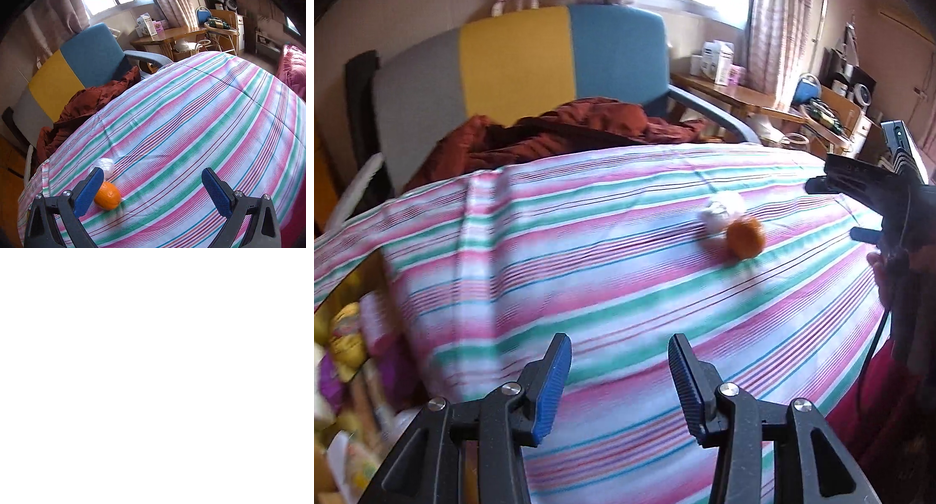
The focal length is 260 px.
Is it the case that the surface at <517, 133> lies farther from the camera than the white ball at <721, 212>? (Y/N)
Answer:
Y.
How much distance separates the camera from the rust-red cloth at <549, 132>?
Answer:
Approximately 47.9 cm.
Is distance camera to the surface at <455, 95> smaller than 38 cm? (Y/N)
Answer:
N.
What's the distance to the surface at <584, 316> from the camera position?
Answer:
Approximately 21.6 cm.
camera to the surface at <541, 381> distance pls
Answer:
Approximately 8.0 cm.
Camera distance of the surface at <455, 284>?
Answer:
Approximately 22.6 cm.
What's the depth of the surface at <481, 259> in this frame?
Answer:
Approximately 25.8 cm.
